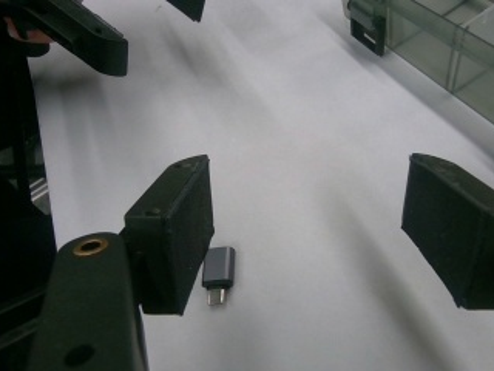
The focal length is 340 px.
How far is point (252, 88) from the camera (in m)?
0.22
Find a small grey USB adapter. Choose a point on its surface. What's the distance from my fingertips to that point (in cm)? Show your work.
Where the fingertips would meet: pixel (311, 204), depth ≈ 11.2 cm
Small grey USB adapter: pixel (221, 255), depth ≈ 15.9 cm
Ahead = object depth − fingertip depth = 15.9 − 11.2 = 4.7 cm
Right of the fingertips ≈ -3.9 cm
Down from the fingertips ≈ 2.7 cm
Straight-line distance = √(ahead² + right² + down²) = √(4.7² + (-3.9)² + 2.7²) = 6.7 cm
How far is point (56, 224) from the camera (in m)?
0.21
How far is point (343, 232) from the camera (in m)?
0.16
